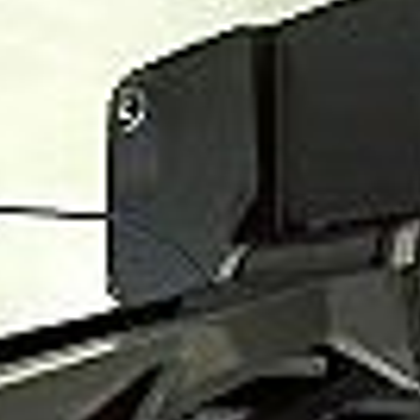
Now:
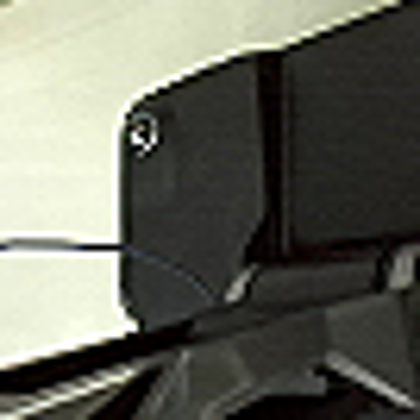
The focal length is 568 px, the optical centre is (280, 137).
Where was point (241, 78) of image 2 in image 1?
[233, 54]
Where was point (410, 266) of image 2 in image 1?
[412, 243]
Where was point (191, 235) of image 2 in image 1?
[181, 213]
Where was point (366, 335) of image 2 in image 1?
[368, 318]
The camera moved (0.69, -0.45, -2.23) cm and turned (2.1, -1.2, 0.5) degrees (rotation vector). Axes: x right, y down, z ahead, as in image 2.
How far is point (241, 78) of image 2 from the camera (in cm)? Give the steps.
Same point in image 1: (233, 54)
Lens distortion: small
Corrected for the turn = (233, 54) rotated by (-2.1, 1.2, -0.5) degrees = (245, 76)
Parallax in x = 245 - 241 = 4 px, too small to triangulate
Depth: about 63.6 cm
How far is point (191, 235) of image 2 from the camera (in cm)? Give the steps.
Same point in image 1: (181, 213)
Lens distortion: small
Corrected for the turn = (181, 213) rotated by (-2.1, 1.2, -0.5) degrees = (193, 235)
Parallax in x = 193 - 191 = 2 px, too small to triangulate
Depth: about 63.6 cm
